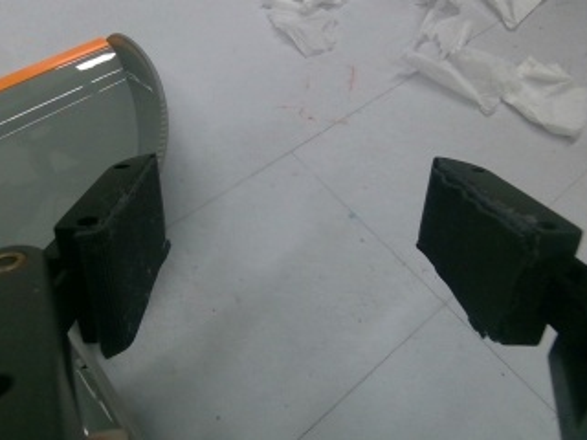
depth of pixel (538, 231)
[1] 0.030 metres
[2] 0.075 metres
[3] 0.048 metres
[2] 0.075 metres
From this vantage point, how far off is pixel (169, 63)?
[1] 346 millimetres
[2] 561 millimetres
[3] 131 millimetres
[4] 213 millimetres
[4] 213 millimetres
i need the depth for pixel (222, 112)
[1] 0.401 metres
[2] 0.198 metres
[2] 0.198 metres
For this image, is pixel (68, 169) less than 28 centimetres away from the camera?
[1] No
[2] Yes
[2] Yes
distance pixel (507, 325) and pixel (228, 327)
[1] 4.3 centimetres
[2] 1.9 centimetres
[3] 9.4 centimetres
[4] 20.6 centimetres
[3] 9.4 centimetres
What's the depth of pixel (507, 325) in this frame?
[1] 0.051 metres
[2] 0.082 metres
[2] 0.082 metres
